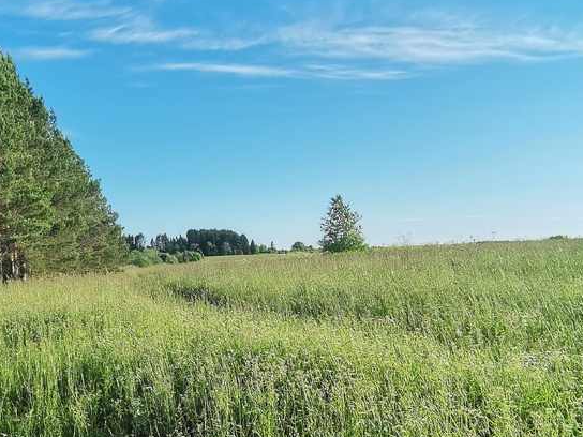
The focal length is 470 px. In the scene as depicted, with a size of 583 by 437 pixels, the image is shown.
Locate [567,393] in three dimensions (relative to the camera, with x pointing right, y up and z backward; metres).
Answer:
(2.03, -1.41, -3.96)

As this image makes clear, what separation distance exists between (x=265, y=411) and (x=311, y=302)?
20.9ft

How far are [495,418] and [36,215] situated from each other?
20261mm

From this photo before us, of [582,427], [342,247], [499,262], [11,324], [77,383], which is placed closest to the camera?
[582,427]

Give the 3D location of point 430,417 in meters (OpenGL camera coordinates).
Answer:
(0.91, -1.41, -3.33)

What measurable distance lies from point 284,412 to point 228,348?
1.69 metres

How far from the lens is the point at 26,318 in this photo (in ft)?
23.8

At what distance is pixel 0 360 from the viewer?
497 cm

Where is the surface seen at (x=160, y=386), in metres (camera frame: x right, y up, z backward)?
(-1.27, -1.61, -4.08)

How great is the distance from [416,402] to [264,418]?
1.17m

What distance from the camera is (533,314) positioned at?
23.1 feet

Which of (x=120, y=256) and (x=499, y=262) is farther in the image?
(x=120, y=256)

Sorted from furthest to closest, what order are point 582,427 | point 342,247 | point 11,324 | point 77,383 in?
point 342,247 > point 11,324 > point 77,383 > point 582,427

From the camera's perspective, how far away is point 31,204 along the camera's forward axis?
61.6 feet

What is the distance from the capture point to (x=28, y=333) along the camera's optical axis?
637 centimetres

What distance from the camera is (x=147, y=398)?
3.99m

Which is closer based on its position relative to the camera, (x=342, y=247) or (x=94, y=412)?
(x=94, y=412)

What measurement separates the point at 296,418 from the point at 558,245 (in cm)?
1436

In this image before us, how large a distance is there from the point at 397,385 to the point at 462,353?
54.7 inches

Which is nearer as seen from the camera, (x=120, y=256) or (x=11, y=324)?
(x=11, y=324)

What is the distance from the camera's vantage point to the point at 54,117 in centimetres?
2815

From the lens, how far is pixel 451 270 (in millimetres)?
12027

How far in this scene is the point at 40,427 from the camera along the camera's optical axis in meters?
3.66
